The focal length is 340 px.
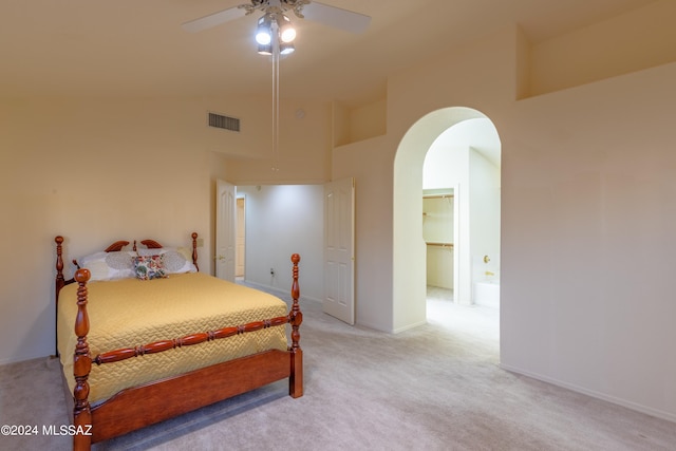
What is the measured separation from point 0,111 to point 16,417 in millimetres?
2868

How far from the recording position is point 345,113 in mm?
5352

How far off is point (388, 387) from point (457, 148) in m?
4.40

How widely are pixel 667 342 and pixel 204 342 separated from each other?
329 centimetres

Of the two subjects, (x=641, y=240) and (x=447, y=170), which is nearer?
(x=641, y=240)

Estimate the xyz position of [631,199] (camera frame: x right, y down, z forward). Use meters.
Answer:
(2.24, -0.20, 2.63)

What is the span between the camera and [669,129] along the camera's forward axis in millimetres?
2473

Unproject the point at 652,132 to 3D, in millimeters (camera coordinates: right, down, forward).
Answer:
(2318, -686, 2537)

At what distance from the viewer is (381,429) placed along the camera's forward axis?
7.70 feet

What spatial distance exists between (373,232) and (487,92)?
2.09 metres

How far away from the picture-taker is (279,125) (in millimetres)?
5238

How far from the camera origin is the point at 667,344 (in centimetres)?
248

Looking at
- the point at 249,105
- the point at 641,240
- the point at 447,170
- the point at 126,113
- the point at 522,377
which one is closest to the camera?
the point at 641,240

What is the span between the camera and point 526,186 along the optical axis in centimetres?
314

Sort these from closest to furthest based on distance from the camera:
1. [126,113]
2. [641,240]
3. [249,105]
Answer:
[641,240] < [126,113] < [249,105]

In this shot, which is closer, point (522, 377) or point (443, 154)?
point (522, 377)

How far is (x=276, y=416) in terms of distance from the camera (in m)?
2.49

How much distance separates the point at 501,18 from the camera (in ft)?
10.2

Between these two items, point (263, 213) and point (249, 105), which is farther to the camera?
point (263, 213)

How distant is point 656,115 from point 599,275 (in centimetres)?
125

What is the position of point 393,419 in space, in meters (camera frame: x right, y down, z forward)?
(0.40, 1.39, 2.46)

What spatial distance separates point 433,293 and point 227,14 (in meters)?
5.87

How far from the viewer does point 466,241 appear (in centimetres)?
586
